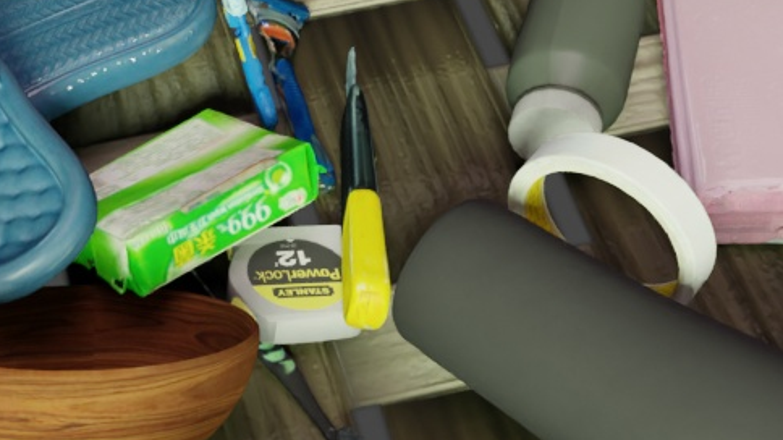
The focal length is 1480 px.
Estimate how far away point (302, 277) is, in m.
0.68
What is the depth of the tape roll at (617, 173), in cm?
65.7
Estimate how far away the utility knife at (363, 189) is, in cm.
70.6
